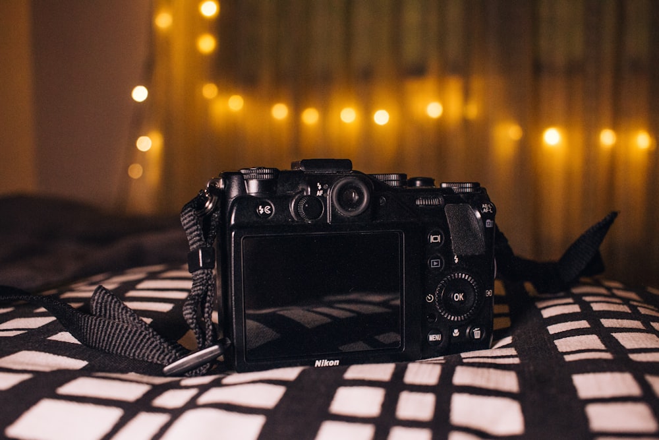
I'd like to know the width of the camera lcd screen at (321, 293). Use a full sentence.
To fit around the camera lcd screen at (321, 293), the fingers should spread 6 centimetres.
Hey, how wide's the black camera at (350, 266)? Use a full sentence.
The black camera at (350, 266) is approximately 11 centimetres in width.
